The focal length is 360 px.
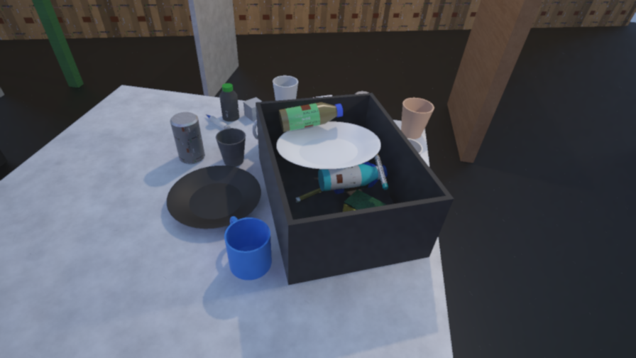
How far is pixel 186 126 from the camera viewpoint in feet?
2.827

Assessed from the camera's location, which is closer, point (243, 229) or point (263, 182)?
point (243, 229)

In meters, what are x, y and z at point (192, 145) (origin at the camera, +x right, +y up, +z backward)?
(-0.315, 0.083, -0.901)

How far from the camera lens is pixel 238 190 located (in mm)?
870

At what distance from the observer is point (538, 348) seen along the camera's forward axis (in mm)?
1295

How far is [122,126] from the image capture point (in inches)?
41.39

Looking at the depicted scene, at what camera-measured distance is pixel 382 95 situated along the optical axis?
268.9cm

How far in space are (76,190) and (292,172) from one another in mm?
511

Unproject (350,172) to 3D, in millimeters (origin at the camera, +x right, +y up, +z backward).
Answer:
(68, 14, -755)

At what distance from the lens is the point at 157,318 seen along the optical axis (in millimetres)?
622

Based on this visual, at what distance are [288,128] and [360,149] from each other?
0.570 feet

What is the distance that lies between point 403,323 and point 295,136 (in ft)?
1.538

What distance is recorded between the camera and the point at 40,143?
203.8cm

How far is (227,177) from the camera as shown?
2.930 ft

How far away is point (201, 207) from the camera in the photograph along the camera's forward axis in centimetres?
82.1

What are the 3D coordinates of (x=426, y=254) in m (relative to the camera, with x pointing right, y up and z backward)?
(0.225, -0.156, -0.743)

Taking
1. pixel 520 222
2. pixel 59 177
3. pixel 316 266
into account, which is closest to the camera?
pixel 316 266

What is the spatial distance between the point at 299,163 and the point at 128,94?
0.786 m

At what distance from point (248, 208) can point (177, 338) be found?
29.9 cm

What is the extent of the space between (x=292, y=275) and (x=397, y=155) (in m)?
0.355

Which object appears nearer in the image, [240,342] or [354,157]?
[240,342]

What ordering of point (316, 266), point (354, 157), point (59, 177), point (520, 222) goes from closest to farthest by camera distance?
point (316, 266), point (354, 157), point (59, 177), point (520, 222)

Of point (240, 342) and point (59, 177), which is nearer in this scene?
point (240, 342)
